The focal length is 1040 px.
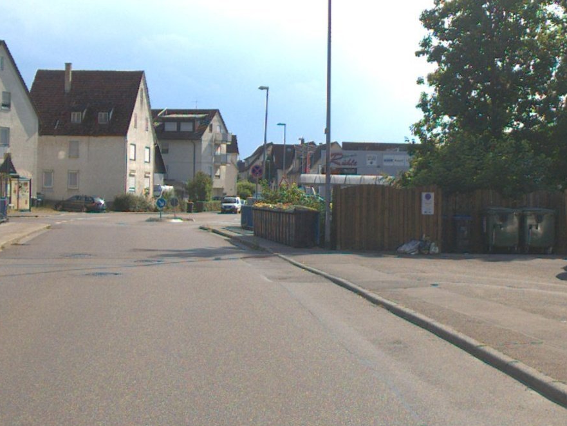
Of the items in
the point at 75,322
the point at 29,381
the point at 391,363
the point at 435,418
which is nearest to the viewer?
the point at 435,418

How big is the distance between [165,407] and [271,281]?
11.1m

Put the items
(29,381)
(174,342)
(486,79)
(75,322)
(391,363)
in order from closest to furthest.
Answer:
(29,381), (391,363), (174,342), (75,322), (486,79)

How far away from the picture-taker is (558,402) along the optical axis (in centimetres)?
822

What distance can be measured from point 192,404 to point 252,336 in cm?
378

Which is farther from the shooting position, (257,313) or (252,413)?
(257,313)

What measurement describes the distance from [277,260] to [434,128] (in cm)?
2011

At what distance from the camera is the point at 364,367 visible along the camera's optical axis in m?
9.93

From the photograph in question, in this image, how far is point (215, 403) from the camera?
8.35 meters

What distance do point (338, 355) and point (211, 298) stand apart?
5.87 meters

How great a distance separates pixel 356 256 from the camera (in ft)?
85.0

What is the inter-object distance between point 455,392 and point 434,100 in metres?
35.2

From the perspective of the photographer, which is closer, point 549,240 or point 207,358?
point 207,358

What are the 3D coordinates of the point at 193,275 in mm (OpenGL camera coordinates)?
(-1776, -1178, -20608)

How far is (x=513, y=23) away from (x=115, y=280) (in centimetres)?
2661

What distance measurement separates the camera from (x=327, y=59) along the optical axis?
95.4ft

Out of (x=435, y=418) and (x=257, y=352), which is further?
(x=257, y=352)

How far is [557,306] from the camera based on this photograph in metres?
14.6

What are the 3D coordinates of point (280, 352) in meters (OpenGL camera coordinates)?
(-0.02, -1.38, -10.75)

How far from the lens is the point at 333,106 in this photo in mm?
29371

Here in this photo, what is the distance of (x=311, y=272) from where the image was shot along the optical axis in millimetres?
21826

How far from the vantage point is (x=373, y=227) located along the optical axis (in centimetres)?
2960

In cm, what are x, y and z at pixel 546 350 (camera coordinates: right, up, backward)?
(264, -132, -1038)
